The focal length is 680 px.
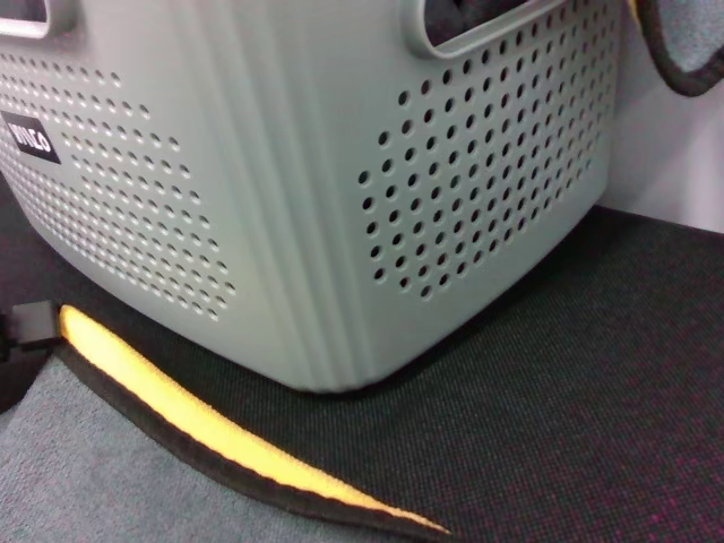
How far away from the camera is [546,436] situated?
9.85 inches

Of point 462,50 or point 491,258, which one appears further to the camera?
point 491,258

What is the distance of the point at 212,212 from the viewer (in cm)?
23.7

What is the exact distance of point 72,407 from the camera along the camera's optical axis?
0.987ft

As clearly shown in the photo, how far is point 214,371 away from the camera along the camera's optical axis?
0.31m

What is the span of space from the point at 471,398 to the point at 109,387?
0.15m

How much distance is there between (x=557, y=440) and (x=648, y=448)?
0.03m

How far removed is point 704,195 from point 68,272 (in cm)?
36.2

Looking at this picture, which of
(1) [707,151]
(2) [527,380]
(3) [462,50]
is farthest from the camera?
(1) [707,151]

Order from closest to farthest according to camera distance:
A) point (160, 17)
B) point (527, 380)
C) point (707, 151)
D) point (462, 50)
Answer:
1. point (160, 17)
2. point (462, 50)
3. point (527, 380)
4. point (707, 151)

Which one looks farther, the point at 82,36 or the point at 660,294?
the point at 660,294

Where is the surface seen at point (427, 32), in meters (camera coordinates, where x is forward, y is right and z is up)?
(0.215, 0.018, 0.075)

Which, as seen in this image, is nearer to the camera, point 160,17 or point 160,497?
point 160,17

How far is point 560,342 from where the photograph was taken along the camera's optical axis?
292 mm

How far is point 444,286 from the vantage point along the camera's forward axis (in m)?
0.28

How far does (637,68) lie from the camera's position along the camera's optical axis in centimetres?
35.0

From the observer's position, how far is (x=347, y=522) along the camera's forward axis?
0.23m

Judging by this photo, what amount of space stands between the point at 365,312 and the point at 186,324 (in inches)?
3.89

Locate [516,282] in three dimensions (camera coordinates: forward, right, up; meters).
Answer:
(0.334, 0.072, -0.004)

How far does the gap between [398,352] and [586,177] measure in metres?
0.14

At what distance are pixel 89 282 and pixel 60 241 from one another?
2.8 cm

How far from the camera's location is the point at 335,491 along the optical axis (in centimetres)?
23.8

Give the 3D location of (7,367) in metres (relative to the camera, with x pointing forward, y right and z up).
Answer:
(0.327, -0.171, -0.044)
